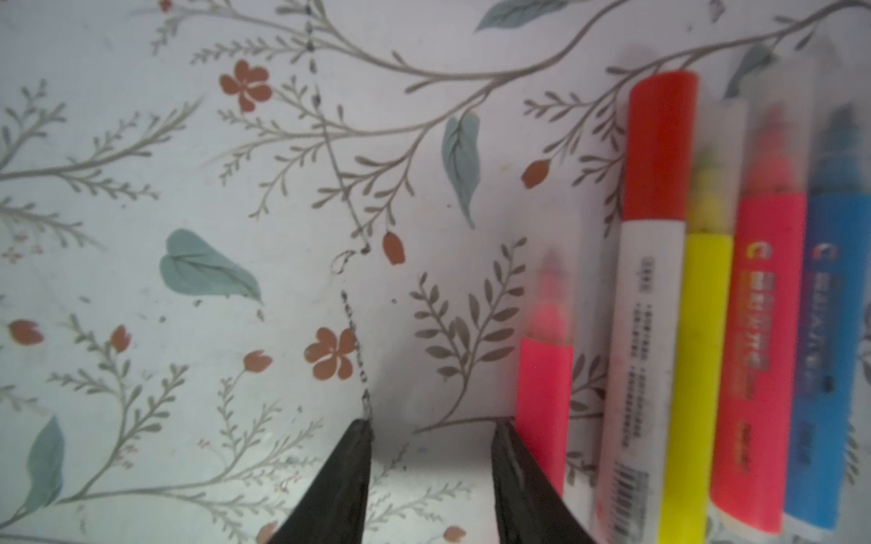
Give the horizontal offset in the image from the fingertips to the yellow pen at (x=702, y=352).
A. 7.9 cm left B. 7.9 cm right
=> B
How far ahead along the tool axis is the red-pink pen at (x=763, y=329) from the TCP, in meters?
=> 0.008 m
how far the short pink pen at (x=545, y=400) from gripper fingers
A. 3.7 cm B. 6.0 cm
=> A
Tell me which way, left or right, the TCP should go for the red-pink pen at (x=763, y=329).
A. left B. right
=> B
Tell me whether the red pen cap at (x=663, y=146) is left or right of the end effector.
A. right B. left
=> A
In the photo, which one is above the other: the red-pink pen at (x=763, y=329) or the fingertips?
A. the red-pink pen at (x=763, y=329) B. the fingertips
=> A
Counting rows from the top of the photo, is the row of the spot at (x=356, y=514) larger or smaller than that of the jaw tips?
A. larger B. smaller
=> A
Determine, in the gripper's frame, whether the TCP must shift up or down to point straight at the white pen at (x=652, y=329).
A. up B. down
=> A
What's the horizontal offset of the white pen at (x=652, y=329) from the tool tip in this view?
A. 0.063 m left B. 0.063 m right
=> B
